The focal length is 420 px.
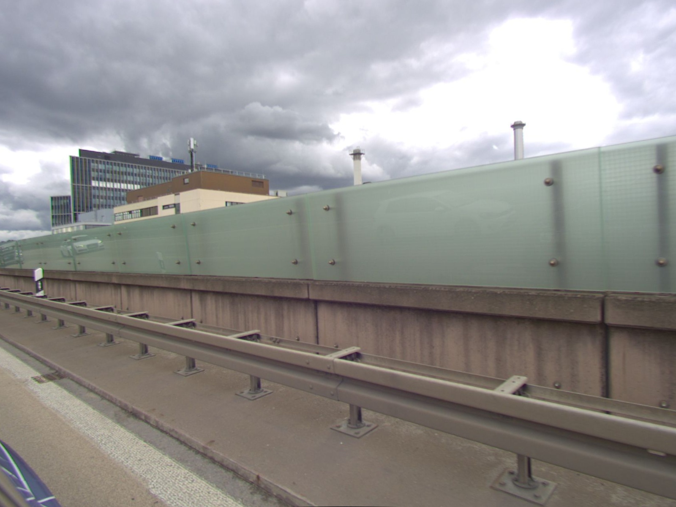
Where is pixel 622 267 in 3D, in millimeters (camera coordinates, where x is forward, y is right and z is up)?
(2943, 2016, -96)

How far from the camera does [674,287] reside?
9.03ft

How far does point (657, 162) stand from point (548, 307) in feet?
3.83

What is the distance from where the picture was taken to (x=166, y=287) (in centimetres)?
761

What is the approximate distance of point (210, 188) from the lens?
79031mm

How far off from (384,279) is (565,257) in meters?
1.75

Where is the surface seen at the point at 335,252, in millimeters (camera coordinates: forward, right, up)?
(4792, -26, 11)

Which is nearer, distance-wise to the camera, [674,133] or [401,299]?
[674,133]

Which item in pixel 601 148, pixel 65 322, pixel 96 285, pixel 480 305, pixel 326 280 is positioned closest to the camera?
pixel 601 148

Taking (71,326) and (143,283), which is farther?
(71,326)

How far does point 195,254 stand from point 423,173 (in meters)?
4.53

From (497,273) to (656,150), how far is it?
137 cm

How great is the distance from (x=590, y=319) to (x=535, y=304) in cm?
37

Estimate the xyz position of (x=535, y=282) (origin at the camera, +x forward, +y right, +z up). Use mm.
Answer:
(3371, 1592, -223)

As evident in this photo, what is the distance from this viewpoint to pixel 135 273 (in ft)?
28.2

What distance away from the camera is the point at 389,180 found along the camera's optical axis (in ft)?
13.6

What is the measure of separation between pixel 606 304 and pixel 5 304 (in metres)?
14.9

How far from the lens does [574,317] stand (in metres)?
3.04

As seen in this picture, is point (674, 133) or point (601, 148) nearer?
point (674, 133)

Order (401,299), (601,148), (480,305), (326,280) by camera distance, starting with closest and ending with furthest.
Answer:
(601,148) → (480,305) → (401,299) → (326,280)

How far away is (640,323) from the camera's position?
277 cm

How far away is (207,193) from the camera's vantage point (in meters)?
76.2

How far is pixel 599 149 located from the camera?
295cm
